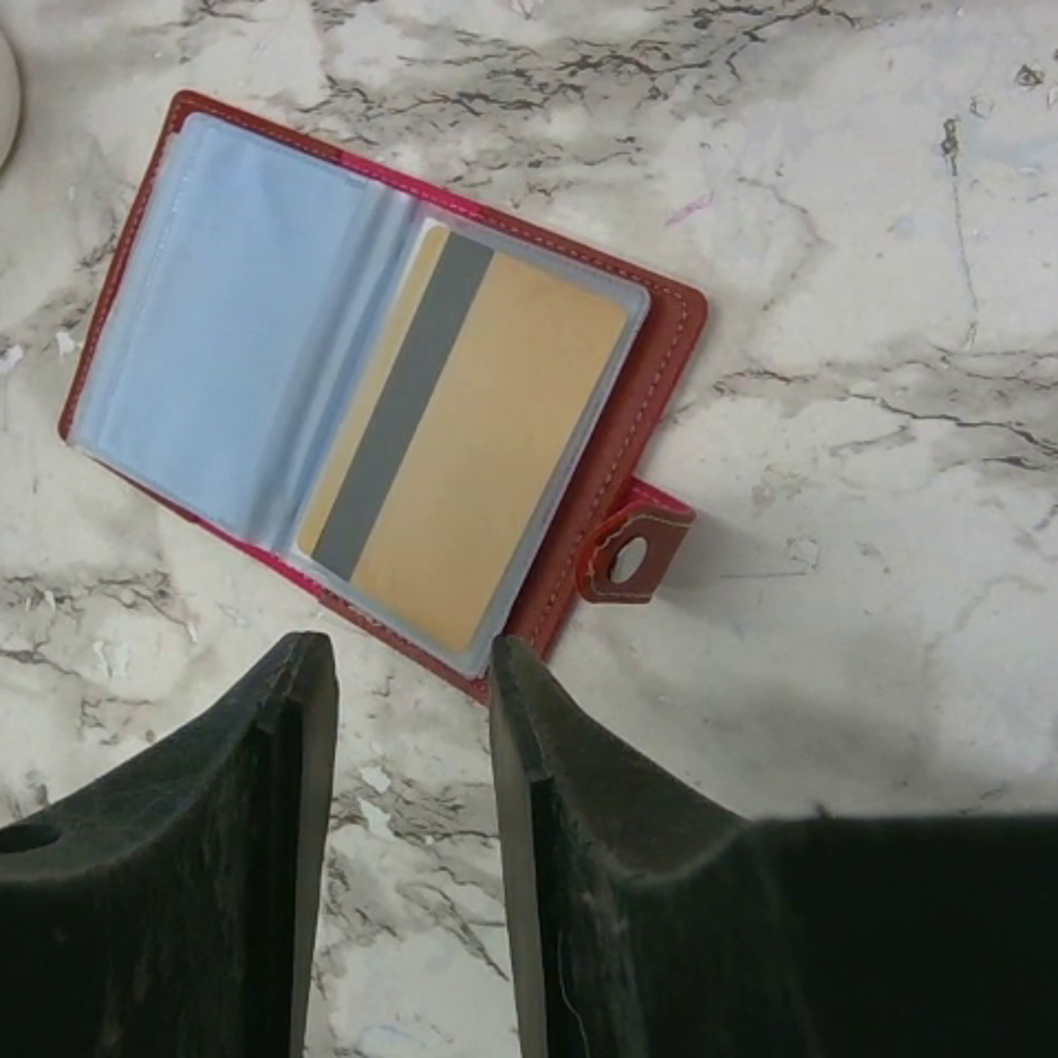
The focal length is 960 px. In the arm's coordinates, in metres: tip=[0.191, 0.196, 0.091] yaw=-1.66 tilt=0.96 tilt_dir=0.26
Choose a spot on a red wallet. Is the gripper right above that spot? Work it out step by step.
Red wallet: pixel (613, 530)
Going straight down, the gripper lands at: (569, 617)
Offset right in the picture ≈ 0.021 m
Offset up in the picture ≈ 0.019 m
Picture right, in the arm's axes = (cos(yaw), sin(yaw)) = (cos(-1.66), sin(-1.66)) = (-0.089, -0.996)
Picture up, in the arm's axes = (-sin(yaw), cos(yaw)) = (0.996, -0.089)
Move = offset right · picture right + offset up · picture up = 0.021 · (-0.089, -0.996) + 0.019 · (0.996, -0.089) = (0.017, -0.023) m
New position = tip + move = (0.191, 0.196) + (0.017, -0.023) = (0.208, 0.173) m
Distance to move = √(0.017² + (-0.023)²) = 0.029 m
Lined up (within 0.02 m)? 0.029 ≥ 0.02, so no
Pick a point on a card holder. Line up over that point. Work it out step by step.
Card holder: pixel (362, 358)
Going straight down, the gripper lands at: (569, 617)
Offset right in the picture ≈ -0.047 m
Offset up in the picture ≈ 0.061 m
Picture right, in the arm's axes = (cos(yaw), sin(yaw)) = (cos(-1.66), sin(-1.66)) = (-0.089, -0.996)
Picture up, in the arm's axes = (-sin(yaw), cos(yaw)) = (0.996, -0.089)
Move = offset right · picture right + offset up · picture up = -0.047 · (-0.089, -0.996) + 0.061 · (0.996, -0.089) = (0.065, 0.041) m
New position = tip + move = (0.191, 0.196) + (0.065, 0.041) = (0.256, 0.237) m
Distance to move = √(0.065² + 0.041²) = 0.077 m
Lined up already (within 0.02 m)? 0.077 ≥ 0.02, so no
